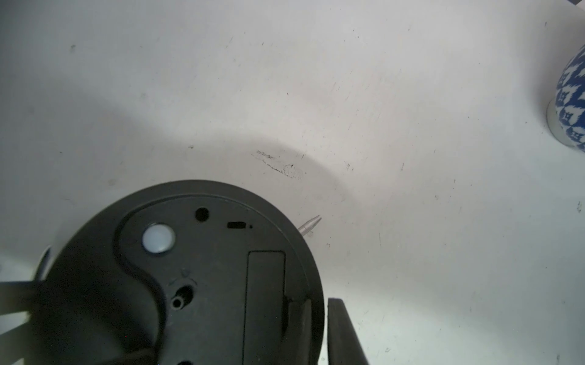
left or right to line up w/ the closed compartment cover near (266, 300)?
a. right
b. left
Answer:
b.
